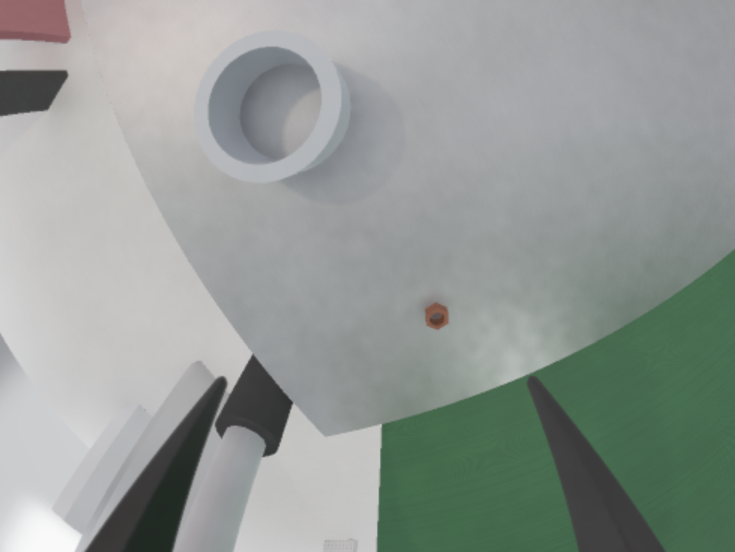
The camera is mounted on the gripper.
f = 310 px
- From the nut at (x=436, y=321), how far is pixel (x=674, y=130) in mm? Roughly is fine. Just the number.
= 318
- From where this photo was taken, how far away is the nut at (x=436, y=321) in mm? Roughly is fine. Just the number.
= 262
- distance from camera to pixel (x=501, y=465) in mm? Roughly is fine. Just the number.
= 367
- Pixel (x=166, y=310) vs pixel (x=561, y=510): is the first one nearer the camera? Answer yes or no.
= No.
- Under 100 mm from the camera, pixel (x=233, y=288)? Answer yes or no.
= No.
